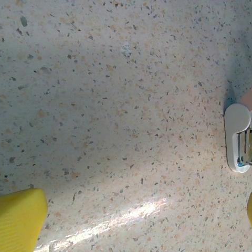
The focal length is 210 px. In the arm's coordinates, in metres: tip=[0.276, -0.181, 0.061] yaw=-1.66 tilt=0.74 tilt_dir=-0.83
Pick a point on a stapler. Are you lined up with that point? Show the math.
Stapler: pixel (238, 136)
Going straight down, the gripper lands at: (107, 179)
Gap right in the image: about 0.119 m
Gap up in the image: about 0.030 m
Image right, in the arm's axes = (cos(yaw), sin(yaw)) = (cos(-1.66), sin(-1.66)) = (-0.089, -0.996)
Image up, in the arm's axes = (-sin(yaw), cos(yaw)) = (0.996, -0.089)
Move = gap right * image right + gap up * image up = 0.119 * (-0.089, -0.996) + 0.030 * (0.996, -0.089) = (0.019, -0.121) m
Goal = tip + move = (0.276, -0.181) + (0.019, -0.121) = (0.295, -0.302) m
Distance to move = sqrt(0.019^2 + (-0.121)^2) = 0.122 m
Lined up (within 0.02 m)? 0.122 >= 0.02, so no
